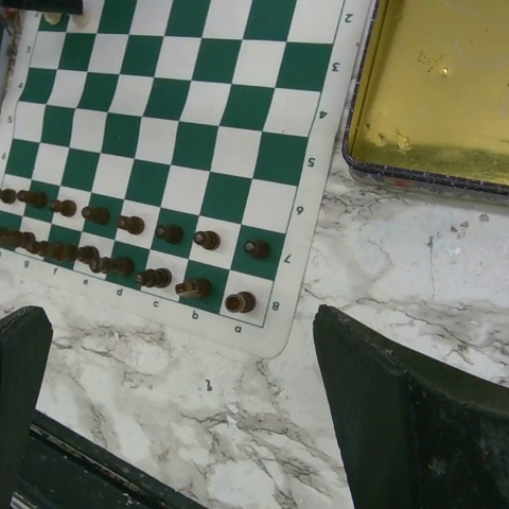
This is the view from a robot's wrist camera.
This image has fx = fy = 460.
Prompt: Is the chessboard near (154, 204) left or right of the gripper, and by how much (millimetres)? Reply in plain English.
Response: The lateral offset of the chessboard from the gripper fingertips is 30mm left.

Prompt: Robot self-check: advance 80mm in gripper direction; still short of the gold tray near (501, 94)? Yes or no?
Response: yes

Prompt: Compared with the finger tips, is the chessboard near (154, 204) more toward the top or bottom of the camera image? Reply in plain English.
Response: The chessboard near (154, 204) is closer to the top edge than the finger tips.

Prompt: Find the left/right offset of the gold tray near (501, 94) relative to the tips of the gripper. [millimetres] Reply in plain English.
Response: The side offset from the fingertips to the gold tray near (501, 94) works out to 205mm right.

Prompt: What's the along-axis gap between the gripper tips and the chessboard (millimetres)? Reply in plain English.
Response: The forward offset of the chessboard from the gripper's fingertips along the tool axis is 209mm.

